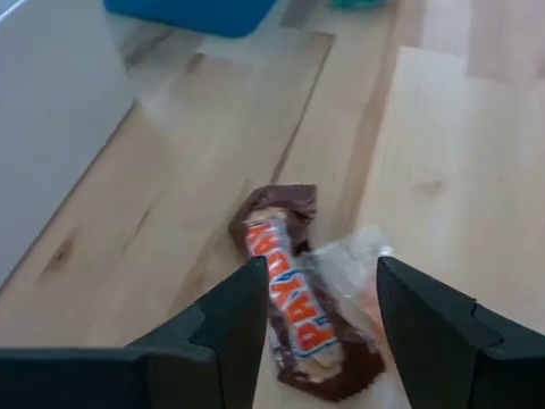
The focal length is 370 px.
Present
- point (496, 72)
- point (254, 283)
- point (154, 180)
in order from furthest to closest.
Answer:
point (496, 72) > point (154, 180) > point (254, 283)

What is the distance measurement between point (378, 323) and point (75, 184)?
0.165 meters

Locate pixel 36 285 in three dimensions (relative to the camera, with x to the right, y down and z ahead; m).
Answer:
(-0.105, 0.036, 0.168)

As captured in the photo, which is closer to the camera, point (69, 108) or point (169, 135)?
point (69, 108)

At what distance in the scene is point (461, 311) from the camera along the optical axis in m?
0.069

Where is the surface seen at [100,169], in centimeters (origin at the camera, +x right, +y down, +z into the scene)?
(-9.2, -1.8, 20.1)

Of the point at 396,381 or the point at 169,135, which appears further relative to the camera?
the point at 169,135

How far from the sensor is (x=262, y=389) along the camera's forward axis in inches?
5.45

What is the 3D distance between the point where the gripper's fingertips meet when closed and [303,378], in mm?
44

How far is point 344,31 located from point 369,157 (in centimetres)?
11.3

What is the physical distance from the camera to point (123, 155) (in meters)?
0.206

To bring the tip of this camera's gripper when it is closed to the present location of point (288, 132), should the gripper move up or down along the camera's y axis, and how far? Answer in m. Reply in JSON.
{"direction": "up", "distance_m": 0.061}

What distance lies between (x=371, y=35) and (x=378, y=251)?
0.163 m

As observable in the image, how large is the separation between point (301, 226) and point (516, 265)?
9.7cm

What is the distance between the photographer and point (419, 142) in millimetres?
197

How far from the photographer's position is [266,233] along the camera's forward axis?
0.146m

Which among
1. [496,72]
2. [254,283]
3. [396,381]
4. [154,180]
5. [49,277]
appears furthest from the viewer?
[496,72]

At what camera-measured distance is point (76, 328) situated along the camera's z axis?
15.6 centimetres

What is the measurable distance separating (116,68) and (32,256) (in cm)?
10.4

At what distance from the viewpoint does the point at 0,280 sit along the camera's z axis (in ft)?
0.542

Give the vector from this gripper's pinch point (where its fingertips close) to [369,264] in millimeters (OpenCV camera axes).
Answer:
(28, 6, 52)

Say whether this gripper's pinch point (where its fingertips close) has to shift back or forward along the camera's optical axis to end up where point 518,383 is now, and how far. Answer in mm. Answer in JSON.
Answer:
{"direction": "back", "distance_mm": 61}

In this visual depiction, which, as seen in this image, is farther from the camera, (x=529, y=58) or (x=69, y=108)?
(x=529, y=58)

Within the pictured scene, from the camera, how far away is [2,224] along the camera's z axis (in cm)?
15.9

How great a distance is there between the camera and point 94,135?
198 mm

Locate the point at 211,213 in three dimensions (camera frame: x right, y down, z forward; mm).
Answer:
(-29, 4, 182)

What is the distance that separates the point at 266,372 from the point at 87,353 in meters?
0.117
